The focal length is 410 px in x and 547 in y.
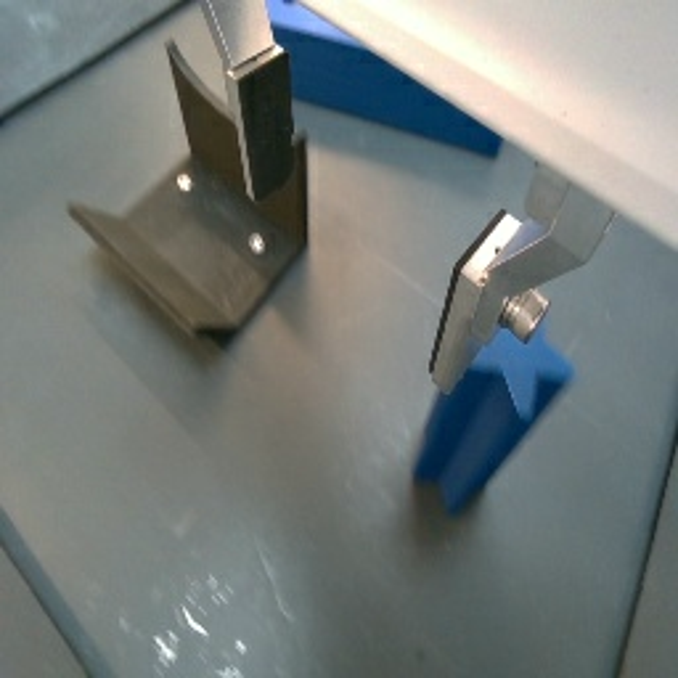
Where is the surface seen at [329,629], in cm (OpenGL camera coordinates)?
(-0.1, -10.9, -20.6)

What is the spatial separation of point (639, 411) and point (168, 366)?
0.30 metres

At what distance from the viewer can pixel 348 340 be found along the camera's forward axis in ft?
0.90

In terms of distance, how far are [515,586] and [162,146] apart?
35.2 centimetres

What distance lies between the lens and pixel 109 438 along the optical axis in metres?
0.24

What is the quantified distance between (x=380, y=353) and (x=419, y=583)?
0.349 ft

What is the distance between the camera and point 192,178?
323 millimetres

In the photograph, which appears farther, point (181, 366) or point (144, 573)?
point (181, 366)

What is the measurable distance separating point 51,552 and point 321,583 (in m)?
0.14

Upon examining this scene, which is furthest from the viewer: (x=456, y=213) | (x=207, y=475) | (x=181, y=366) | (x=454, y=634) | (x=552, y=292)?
(x=456, y=213)

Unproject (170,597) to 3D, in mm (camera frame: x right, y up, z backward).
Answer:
(-82, -99, -210)

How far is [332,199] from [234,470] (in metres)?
0.17

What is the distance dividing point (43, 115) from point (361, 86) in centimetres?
28.1

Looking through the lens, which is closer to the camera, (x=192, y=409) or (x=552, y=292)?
(x=192, y=409)

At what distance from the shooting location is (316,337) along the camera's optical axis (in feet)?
0.90

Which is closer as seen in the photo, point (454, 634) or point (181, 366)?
point (454, 634)

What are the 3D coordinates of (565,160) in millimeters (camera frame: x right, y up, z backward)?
(36, 21, -63)

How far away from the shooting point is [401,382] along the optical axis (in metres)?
0.26

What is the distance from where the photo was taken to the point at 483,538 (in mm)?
226

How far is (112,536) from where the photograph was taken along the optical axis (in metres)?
0.22

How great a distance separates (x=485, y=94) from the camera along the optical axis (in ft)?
0.23

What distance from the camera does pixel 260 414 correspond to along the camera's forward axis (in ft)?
0.83

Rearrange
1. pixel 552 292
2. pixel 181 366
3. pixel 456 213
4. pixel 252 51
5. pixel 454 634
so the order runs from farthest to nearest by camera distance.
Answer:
1. pixel 456 213
2. pixel 552 292
3. pixel 181 366
4. pixel 454 634
5. pixel 252 51
